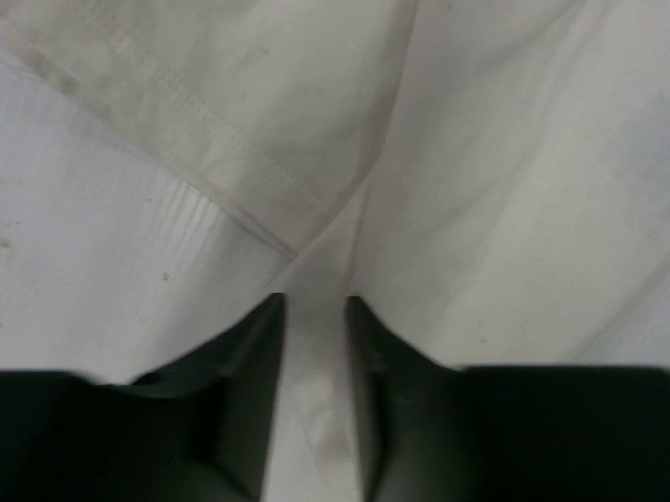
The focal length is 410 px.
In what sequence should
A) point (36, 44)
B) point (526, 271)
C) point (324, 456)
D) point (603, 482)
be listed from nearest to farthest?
point (603, 482) → point (36, 44) → point (526, 271) → point (324, 456)

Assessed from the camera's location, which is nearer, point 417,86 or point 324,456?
point 417,86

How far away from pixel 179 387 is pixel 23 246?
0.131 metres

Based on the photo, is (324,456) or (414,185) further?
(324,456)

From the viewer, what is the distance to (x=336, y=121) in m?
0.144

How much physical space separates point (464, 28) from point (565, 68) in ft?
0.130

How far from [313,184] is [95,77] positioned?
3.22 inches

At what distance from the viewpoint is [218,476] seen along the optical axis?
0.222 ft

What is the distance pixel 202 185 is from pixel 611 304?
0.175 meters

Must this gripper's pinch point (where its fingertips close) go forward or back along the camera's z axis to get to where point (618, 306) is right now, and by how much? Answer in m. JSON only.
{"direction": "forward", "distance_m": 0.024}

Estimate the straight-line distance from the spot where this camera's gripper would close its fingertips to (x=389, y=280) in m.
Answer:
0.032

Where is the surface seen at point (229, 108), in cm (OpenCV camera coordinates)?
(-3.5, -5.2, 14.1)

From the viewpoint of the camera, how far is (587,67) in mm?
140

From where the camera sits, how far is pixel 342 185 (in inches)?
5.96

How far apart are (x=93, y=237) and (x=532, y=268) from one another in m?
0.174

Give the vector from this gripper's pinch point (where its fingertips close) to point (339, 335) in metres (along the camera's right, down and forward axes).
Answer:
(0.009, 0.015, 0.016)

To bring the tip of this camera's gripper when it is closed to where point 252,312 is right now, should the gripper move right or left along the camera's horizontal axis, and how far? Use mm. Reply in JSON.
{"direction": "left", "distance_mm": 18}

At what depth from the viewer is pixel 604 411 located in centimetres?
3.3

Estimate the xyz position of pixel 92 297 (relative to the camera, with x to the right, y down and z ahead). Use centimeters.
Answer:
(-9.7, 1.6, 16.5)

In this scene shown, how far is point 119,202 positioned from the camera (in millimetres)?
152

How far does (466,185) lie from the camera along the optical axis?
0.150m

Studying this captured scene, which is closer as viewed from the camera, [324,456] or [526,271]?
[526,271]

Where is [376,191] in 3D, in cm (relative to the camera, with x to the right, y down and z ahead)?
(1.7, -2.4, 14.9)

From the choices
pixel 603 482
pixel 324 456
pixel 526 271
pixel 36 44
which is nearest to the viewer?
pixel 603 482

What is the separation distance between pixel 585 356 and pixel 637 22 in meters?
0.132

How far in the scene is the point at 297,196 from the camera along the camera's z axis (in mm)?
152

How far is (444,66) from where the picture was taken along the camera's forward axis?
137 millimetres
